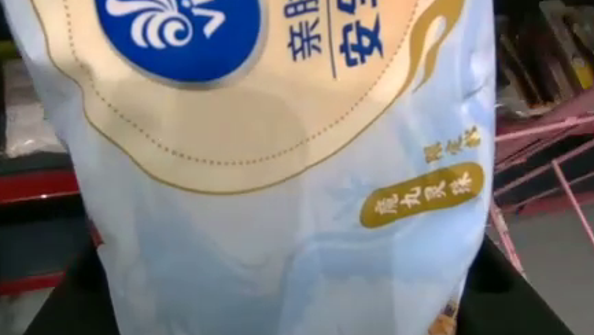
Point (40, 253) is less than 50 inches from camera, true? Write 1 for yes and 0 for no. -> 1
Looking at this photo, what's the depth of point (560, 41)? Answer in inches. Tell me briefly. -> Point (560, 41) lies at roughly 36 inches from the camera.
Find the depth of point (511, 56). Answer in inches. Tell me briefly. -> The range from the camera to point (511, 56) is 35 inches.
